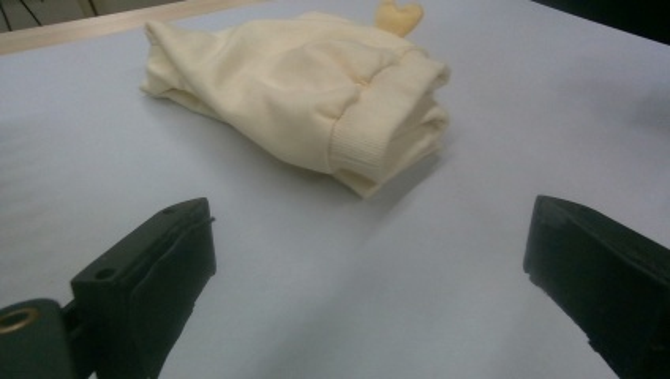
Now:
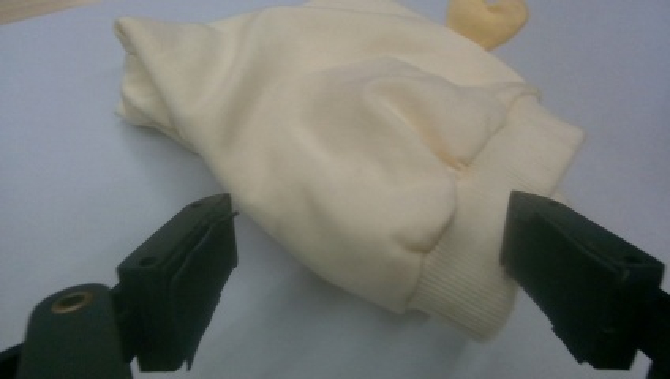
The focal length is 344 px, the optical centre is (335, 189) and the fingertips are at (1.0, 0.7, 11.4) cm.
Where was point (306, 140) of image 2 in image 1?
[270, 80]
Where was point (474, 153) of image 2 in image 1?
[372, 74]
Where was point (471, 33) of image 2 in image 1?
[389, 28]
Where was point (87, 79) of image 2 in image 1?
[120, 73]
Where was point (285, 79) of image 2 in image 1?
[259, 58]
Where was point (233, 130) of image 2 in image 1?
[222, 78]
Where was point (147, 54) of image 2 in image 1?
[166, 39]
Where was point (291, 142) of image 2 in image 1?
[260, 81]
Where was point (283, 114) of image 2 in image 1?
[256, 72]
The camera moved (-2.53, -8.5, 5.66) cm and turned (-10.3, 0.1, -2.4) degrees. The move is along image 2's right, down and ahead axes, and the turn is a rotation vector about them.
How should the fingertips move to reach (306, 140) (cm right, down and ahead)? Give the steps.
Match in image 1: (270, 80)
Lens distortion: small
Without the rotation = (270, 80) rotated by (10.3, -0.1, 2.4) degrees = (271, 4)
Shift in y = 4 − 140 = -136 px
Pixels from centre = 4 − 189 = -185 px
Depth = (focal length × move down − pixels from centre × move ahead) ÷ shift = (344 × (-8.5) − (-185) × 5.66) ÷ (-136) = (-2924 − (-1047.1)) ÷ (-136) = -1876.9 ÷ (-136) = 13.8 cm
Right of the camera = (x − centre x) × depth ÷ focal length = (306 − 335) × 13.8 ÷ 344 = -1.2 cm
Down from the camera = (y − centre y) × depth ÷ focal length = (140 − 189) × 13.8 ÷ 344 = -2.0 cm
From the fingertips = (right, down, depth) − fingertips = (-1.2, -2.0, 13.8) − (1.0, 0.7, 11.4) = (-2.2, -2.7, 2.4) cm
Between the fingers? no
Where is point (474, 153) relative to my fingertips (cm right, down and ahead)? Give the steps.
Match in image 1: (372, 74)
Lens distortion: small
Without the rotation = (372, 74) rotated by (10.3, -0.1, 2.4) degrees = (381, 2)
Shift in y = 2 − 153 = -151 px
Pixels from centre = 2 − 189 = -187 px
Depth = (focal length × move down − pixels from centre × move ahead) ÷ shift = (344 × (-8.5) − (-187) × 5.66) ÷ (-151) = (-2924 − (-1058.42)) ÷ (-151) = -1865.58 ÷ (-151) = 12.4 cm
Right of the camera = (x − centre x) × depth ÷ focal length = (474 − 335) × 12.4 ÷ 344 = 5.0 cm
Down from the camera = (y − centre y) × depth ÷ focal length = (153 − 189) × 12.4 ÷ 344 = -1.3 cm
From the fingertips = (right, down, depth) − fingertips = (5.0, -1.3, 12.4) − (1.0, 0.7, 11.4) = (4.0, -2.0, 1.0) cm
Between the fingers? no
